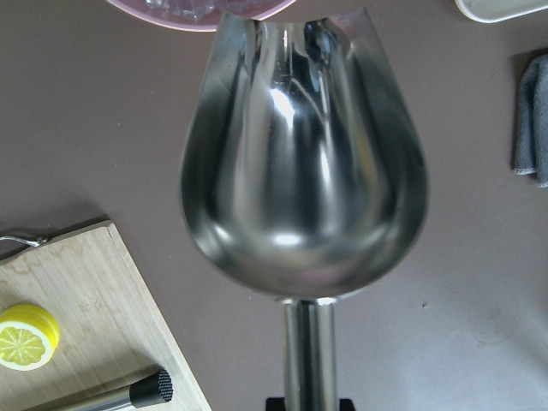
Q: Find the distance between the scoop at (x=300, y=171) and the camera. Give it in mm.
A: 126
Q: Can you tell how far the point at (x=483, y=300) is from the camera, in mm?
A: 445
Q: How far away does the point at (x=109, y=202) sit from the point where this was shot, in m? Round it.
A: 0.37
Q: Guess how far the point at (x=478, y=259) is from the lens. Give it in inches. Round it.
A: 17
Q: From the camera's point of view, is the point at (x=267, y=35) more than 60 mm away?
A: yes
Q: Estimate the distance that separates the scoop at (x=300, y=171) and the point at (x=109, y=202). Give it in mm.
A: 295
